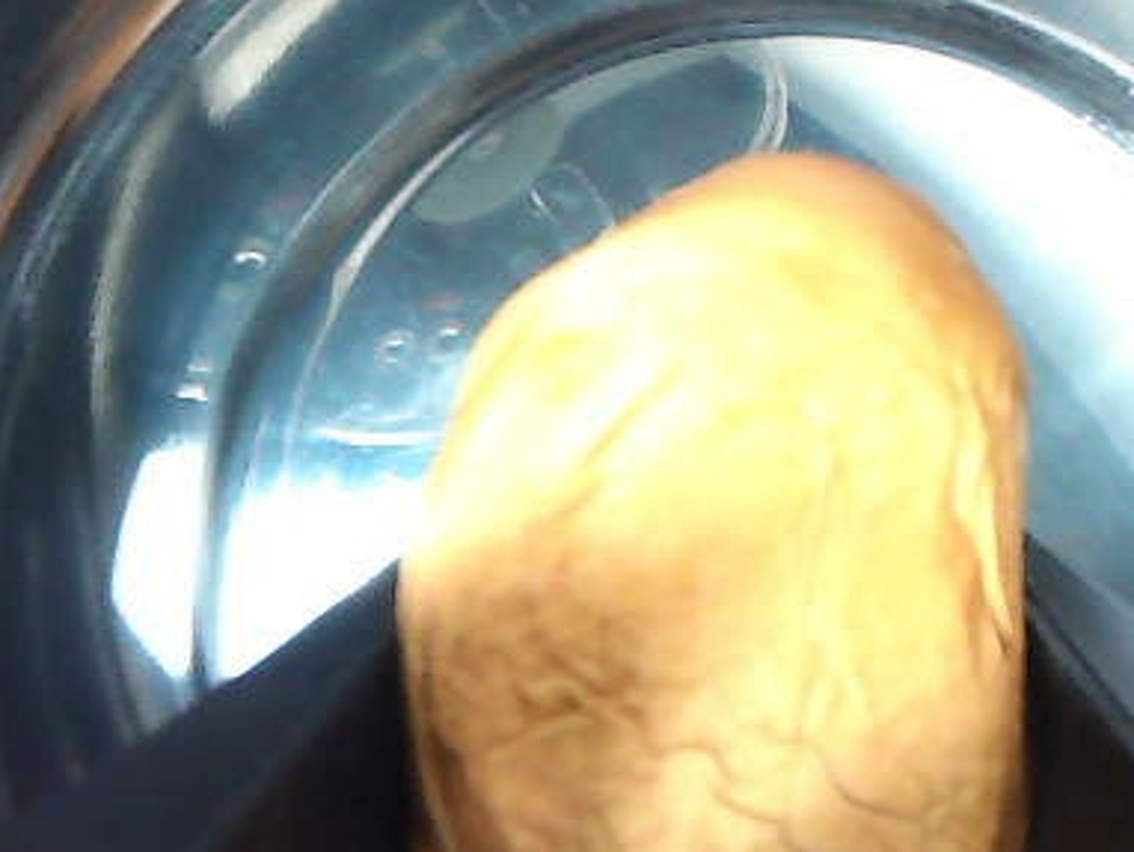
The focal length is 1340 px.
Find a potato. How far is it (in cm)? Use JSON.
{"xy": [713, 613], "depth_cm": 8.7}
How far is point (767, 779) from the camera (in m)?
0.085
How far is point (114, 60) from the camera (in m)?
0.146
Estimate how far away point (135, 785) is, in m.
0.080
